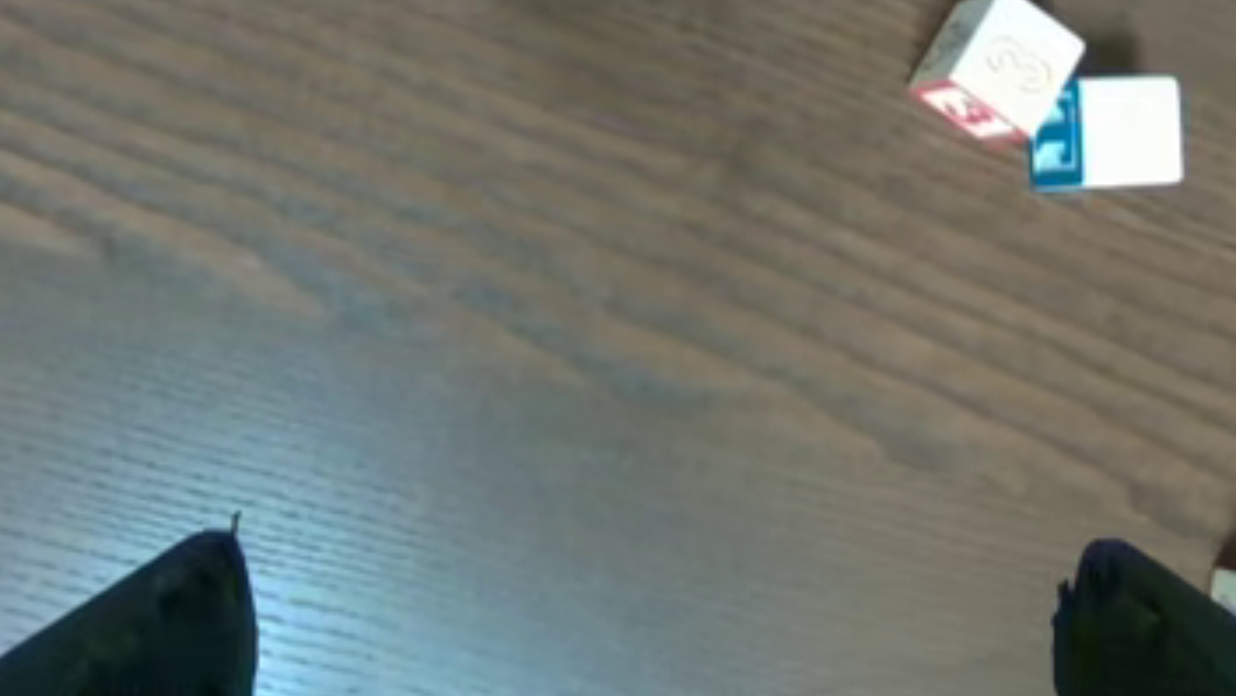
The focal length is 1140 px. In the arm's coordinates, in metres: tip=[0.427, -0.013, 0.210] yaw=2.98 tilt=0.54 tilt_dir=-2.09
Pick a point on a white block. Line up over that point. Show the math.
White block: at (1006, 54)
Spot straight below the gripper: (486, 353)
Error right in the image ~ 0.135 m
Error up in the image ~ 0.083 m
Image right, in the arm's axes = (cos(yaw), sin(yaw)) = (cos(2.98), sin(2.98)) = (-0.987, 0.161)
Image up, in the arm's axes = (-sin(yaw), cos(yaw)) = (-0.161, -0.987)
Move = error right * image right + error up * image up = 0.135 * (-0.987, 0.161) + 0.083 * (-0.161, -0.987) = (-0.147, -0.060) m
Target = tip + move = (0.427, -0.013) + (-0.147, -0.060) = (0.280, -0.073) m
Distance to move = sqrt((-0.147)**2 + (-0.060)**2) = 0.159 m
Lined up to begin with (within 0.02 m)? 0.159 >= 0.02, so no
